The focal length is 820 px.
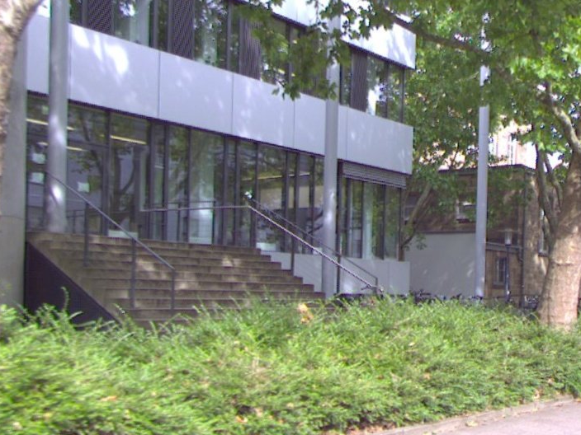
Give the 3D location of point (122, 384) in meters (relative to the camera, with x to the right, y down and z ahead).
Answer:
(-1.18, 1.15, 5.91)

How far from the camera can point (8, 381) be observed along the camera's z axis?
513 cm

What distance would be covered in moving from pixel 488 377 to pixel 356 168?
18.9m

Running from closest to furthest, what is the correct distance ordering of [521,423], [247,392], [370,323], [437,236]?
[247,392] → [521,423] → [370,323] → [437,236]

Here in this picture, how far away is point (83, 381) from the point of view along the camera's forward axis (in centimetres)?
566

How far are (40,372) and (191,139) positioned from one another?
58.9 ft

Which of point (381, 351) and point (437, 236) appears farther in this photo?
point (437, 236)

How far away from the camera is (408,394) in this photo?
7881mm

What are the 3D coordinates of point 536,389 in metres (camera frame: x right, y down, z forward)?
(3.03, 2.03, 9.73)

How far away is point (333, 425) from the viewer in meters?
7.17

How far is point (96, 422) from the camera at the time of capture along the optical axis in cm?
537

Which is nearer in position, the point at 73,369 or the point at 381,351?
the point at 73,369

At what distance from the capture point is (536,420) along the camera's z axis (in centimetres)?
866

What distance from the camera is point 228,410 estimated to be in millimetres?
6643

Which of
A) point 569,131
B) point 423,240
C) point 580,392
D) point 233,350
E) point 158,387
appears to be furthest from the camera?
point 423,240

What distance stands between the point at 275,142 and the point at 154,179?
443cm

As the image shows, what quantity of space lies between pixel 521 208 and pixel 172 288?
99.5 feet

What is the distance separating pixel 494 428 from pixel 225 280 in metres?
8.23

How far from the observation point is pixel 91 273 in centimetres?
1397

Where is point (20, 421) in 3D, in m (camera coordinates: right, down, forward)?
(-1.58, 1.16, 4.94)

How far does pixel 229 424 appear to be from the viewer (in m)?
6.57

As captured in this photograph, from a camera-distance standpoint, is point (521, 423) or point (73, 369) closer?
point (73, 369)

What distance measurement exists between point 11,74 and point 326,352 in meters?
4.40
